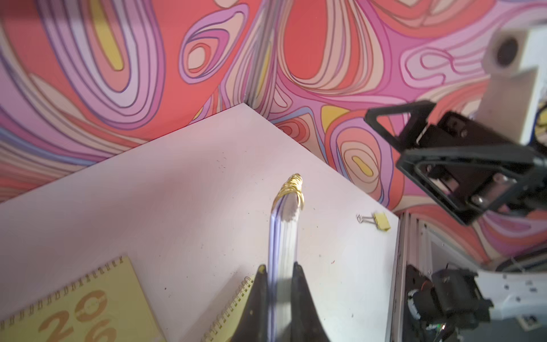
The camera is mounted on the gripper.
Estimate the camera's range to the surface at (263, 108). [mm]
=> 821 millimeters
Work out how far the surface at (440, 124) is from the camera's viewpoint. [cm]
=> 23.5 centimeters
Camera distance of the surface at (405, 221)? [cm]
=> 64.5 centimeters
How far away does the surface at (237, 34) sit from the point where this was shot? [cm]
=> 59.3 centimeters
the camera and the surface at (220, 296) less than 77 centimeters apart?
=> yes
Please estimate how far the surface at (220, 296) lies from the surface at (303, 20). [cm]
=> 71.6 centimeters
